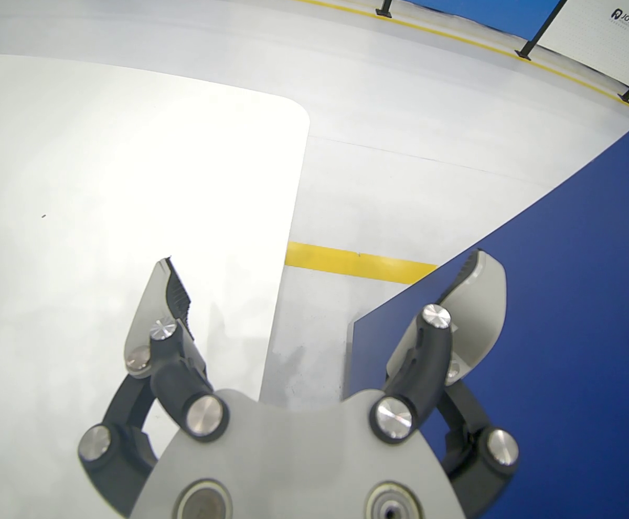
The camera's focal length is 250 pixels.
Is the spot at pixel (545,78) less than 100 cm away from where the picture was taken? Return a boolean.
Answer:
False
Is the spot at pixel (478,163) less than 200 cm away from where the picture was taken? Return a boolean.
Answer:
True
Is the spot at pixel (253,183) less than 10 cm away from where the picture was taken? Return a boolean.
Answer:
False
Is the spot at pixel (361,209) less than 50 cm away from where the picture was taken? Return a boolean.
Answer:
False
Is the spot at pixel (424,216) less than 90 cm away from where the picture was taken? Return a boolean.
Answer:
False
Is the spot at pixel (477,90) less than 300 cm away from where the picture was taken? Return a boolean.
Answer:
True
